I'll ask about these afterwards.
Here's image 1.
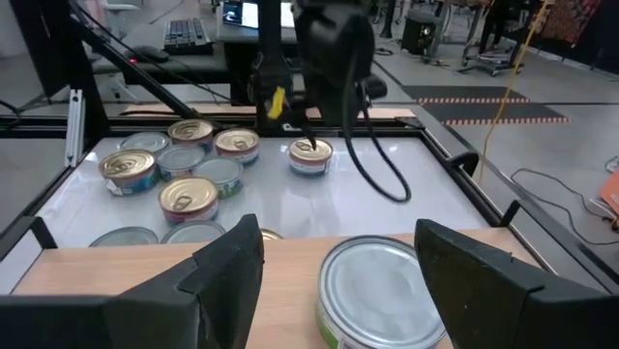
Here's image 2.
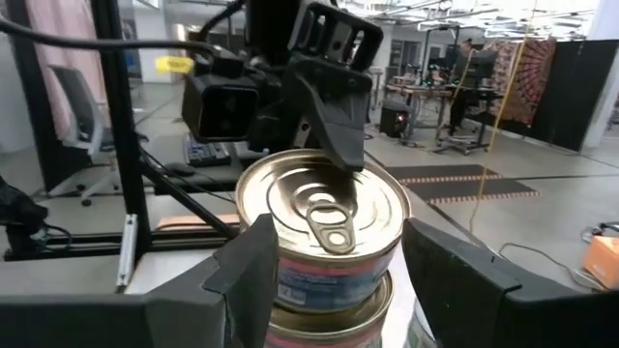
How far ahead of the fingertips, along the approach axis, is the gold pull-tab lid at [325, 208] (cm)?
4.3
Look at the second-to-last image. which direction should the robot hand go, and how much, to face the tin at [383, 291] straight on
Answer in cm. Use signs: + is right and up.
+3.2, -7.5
